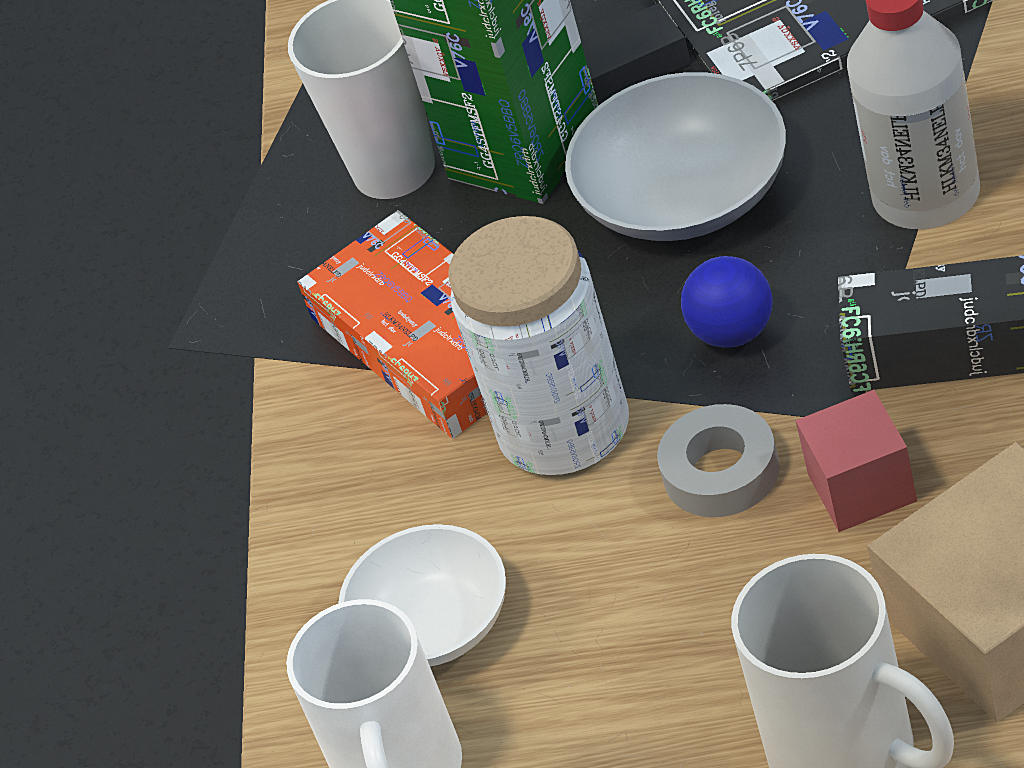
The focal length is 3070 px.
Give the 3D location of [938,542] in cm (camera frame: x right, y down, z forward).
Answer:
(21.2, 7.9, 152.6)

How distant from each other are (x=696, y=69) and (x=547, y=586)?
0.40 metres

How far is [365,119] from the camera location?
71.14 inches

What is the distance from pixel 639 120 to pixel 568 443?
0.26 metres

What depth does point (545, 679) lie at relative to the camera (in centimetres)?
159.8

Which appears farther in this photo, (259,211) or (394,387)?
(259,211)

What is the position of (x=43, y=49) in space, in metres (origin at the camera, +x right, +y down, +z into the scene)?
(-0.529, -0.378, 3.469)

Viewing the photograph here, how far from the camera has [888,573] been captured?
153.2cm

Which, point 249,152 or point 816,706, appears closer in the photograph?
point 816,706

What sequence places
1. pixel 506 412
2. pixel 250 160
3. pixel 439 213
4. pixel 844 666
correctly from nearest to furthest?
pixel 844 666 < pixel 506 412 < pixel 439 213 < pixel 250 160

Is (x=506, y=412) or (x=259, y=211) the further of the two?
(x=259, y=211)

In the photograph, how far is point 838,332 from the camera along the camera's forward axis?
1.71m

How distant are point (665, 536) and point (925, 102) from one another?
0.915 ft

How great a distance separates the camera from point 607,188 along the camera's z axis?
181.7 cm

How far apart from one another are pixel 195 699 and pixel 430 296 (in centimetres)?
112.0

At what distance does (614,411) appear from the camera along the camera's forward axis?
167.3cm

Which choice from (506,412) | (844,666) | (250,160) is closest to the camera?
(844,666)

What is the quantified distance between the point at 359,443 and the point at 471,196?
0.642 feet

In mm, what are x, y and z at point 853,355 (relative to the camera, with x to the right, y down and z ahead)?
(185, -15, 1659)

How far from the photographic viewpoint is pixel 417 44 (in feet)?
5.83

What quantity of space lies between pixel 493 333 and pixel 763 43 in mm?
361

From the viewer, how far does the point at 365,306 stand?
5.775 ft

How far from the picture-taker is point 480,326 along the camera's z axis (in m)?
1.61
